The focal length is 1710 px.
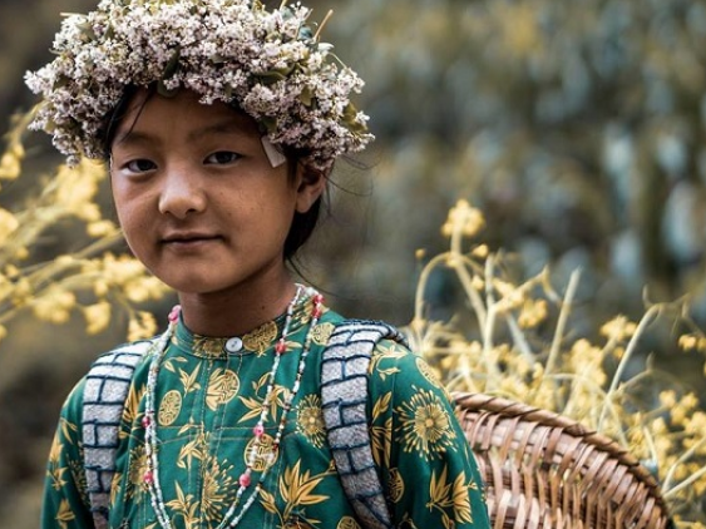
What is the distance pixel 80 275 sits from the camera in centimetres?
343

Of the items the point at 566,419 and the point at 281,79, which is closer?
the point at 281,79

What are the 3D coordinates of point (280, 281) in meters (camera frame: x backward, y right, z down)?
(-2.37, -0.10, 0.02)

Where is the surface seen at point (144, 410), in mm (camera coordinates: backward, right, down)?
(-2351, -286, 201)

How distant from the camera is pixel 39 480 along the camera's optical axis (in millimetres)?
8524

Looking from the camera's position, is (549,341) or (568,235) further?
(568,235)

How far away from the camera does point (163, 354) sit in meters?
2.41

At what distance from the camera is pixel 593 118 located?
536 cm

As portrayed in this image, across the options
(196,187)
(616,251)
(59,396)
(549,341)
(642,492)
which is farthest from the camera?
(59,396)

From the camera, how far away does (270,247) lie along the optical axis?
228 centimetres

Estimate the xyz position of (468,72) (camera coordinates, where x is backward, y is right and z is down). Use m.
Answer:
(-5.69, 0.38, -0.64)

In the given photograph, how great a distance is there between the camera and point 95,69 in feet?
7.46

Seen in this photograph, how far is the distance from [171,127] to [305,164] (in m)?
0.21

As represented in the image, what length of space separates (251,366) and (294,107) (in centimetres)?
35

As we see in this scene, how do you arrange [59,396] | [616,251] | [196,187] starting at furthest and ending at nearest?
[59,396] → [616,251] → [196,187]

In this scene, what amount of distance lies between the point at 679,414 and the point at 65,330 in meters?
7.10

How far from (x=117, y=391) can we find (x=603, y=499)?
2.56ft

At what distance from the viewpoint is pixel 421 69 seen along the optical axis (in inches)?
228

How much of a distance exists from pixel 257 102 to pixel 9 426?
7.65 m

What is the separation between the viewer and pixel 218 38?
2225 millimetres

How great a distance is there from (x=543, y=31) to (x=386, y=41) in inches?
26.9

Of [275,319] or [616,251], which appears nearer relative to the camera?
[275,319]

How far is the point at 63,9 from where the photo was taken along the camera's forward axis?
35.2 feet
